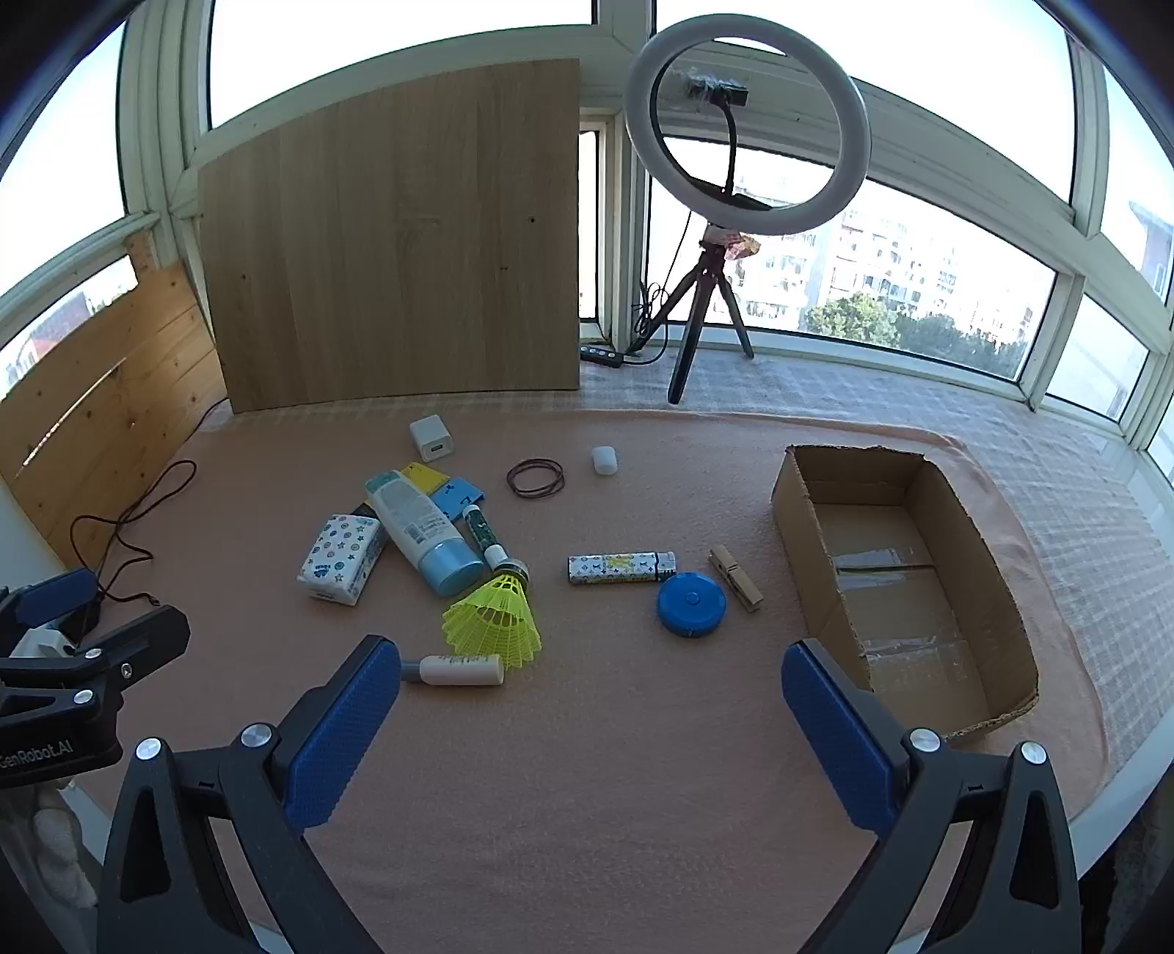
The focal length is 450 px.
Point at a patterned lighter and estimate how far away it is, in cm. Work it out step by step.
Location: (621, 567)
Edge pixels: (566, 569), (676, 566)
Size in the image = √((676 − 566)² + (569 − 566)²) = 110 px
Physical size ≈ 8.3 cm
Distance from the camera = focal length × physical size ÷ size in the image = 450 × 8.3 ÷ 110 = 34.0 cm
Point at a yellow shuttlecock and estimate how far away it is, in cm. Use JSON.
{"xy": [496, 613], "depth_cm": 27.3}
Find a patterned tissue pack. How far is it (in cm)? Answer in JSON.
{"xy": [343, 556], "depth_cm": 32.1}
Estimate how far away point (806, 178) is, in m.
0.422
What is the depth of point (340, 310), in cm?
47.0
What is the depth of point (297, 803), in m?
0.053
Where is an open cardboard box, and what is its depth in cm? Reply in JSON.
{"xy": [822, 544], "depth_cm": 27.9}
